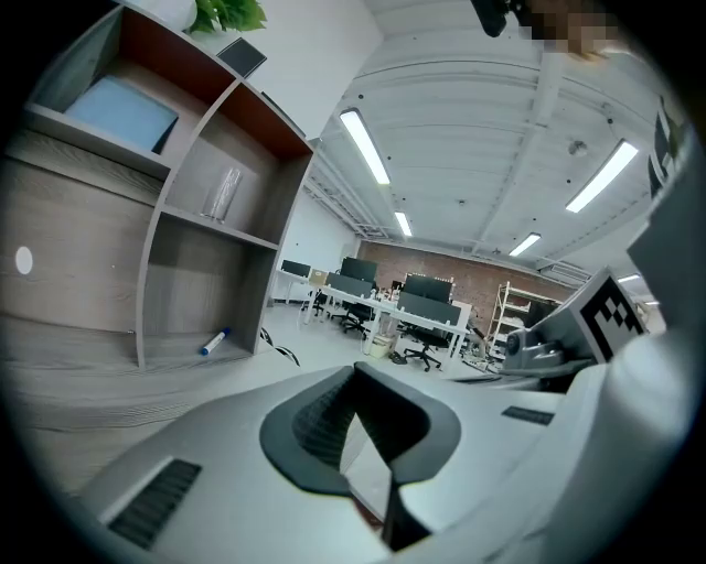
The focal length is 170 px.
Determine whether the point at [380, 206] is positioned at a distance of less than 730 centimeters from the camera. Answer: Yes
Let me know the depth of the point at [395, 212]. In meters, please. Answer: 3.13 meters
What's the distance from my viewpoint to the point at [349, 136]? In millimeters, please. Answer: 1862 millimeters
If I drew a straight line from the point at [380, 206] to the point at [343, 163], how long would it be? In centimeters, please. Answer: 142 centimeters
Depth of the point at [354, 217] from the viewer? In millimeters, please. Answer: 4364 millimeters
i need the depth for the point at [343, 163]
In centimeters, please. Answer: 249 centimeters
